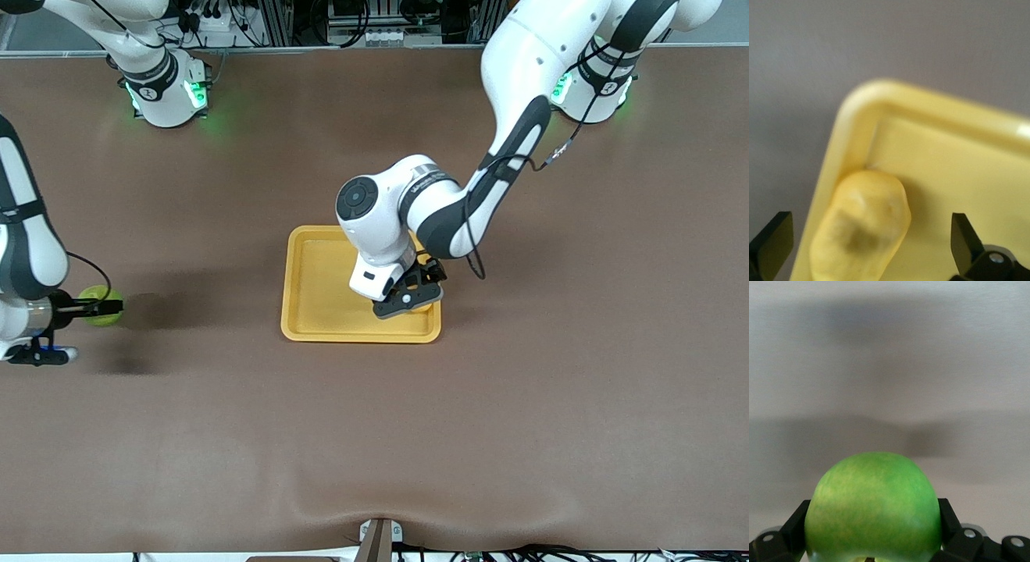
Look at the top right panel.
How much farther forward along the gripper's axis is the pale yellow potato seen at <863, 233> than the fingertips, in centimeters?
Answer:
around 2.7 centimeters
